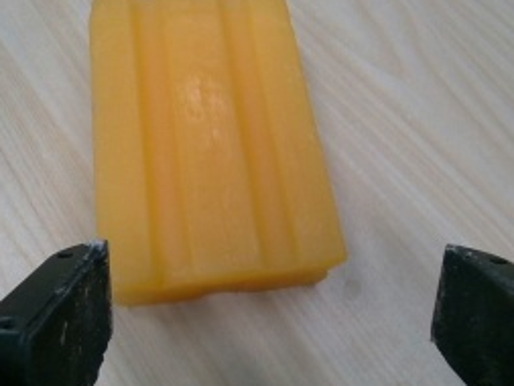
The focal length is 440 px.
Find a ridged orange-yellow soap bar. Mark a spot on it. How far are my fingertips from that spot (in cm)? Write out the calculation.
Where the fingertips would meet: at (263, 259), depth: about 11.2 cm
Ridged orange-yellow soap bar: at (218, 222), depth: about 13.2 cm
Ahead = object depth - fingertip depth = 13.2 - 11.2 = 2.0 cm
Right of the fingertips: about -1.2 cm
Down from the fingertips: about -1.0 cm
Distance = sqrt(ahead^2 + right^2 + down^2) = sqrt(2.0^2 + (-1.2)^2 + (-1.0)^2) = 2.5 cm
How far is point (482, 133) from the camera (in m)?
0.188
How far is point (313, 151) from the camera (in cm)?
14.1
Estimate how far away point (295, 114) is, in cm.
14.4
